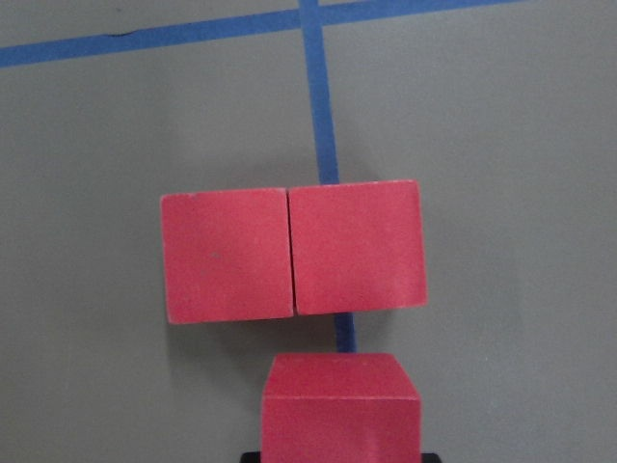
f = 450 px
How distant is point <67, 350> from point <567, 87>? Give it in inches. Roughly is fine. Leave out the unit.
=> 11
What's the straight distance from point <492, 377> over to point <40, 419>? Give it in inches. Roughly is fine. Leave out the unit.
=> 9
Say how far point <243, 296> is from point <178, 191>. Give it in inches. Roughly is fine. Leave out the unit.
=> 3
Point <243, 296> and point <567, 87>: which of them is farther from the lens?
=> point <567, 87>
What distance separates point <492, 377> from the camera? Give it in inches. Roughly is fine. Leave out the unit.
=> 9
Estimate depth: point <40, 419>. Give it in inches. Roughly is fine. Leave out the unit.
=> 9
